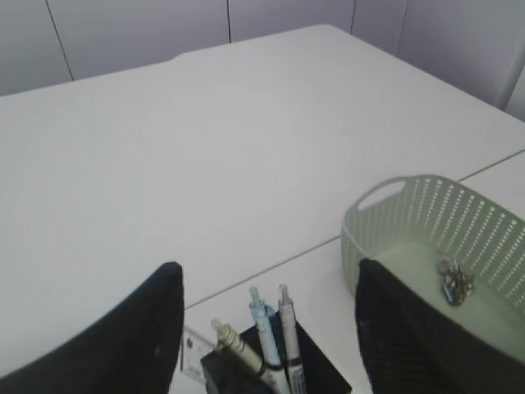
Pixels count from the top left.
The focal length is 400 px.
### The pen @ x=296, y=373: how far above or below the gripper axis, as the wrist camera sees it?
(A) up 142 millimetres
(B) down 142 millimetres
(B) down 142 millimetres

### how far do I still have to push forward to be even with the pen @ x=296, y=373
(A) 150 millimetres
(B) 106 millimetres
(C) 210 millimetres
(B) 106 millimetres

### gripper has to go left to reach the pen @ x=296, y=373?
(A) No
(B) Yes
(A) No

